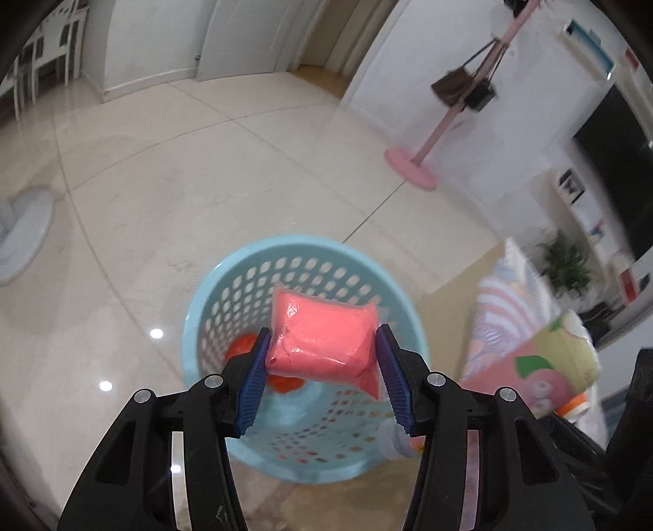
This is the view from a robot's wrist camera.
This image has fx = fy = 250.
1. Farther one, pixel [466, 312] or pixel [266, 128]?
pixel [266, 128]
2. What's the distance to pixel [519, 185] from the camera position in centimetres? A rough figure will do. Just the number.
119
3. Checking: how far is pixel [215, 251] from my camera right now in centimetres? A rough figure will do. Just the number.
61
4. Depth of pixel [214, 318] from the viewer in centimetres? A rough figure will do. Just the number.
25
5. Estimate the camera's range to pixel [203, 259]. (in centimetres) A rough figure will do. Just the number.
59
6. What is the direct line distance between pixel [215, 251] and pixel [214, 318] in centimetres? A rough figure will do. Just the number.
41
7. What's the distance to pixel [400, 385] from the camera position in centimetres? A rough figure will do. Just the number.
8
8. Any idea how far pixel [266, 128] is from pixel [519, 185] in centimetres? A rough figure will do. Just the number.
153
